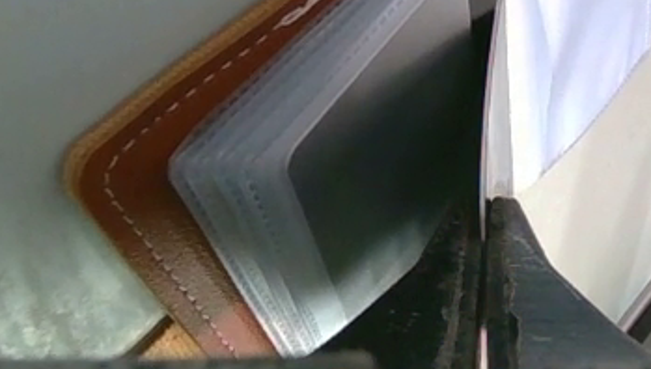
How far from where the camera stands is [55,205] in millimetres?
105

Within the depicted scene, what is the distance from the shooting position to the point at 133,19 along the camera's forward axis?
0.324 ft

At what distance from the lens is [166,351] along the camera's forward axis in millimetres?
132

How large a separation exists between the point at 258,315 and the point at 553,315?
5.7 cm

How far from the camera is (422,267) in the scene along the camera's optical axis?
0.350ft

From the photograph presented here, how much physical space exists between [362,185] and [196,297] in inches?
1.15

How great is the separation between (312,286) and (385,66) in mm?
35

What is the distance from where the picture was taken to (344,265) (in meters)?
0.130

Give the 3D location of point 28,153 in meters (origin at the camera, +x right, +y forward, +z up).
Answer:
(-0.032, 0.099, 0.004)

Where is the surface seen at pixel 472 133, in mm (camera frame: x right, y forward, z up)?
(28, 150, 10)

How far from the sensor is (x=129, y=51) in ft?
0.332

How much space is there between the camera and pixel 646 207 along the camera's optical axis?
13.37 inches

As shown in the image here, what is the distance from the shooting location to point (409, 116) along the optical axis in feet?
0.425

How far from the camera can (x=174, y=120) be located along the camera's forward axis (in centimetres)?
10.9

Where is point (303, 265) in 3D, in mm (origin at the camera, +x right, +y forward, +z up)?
(-3, 123, -12)

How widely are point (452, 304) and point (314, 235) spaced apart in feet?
0.107
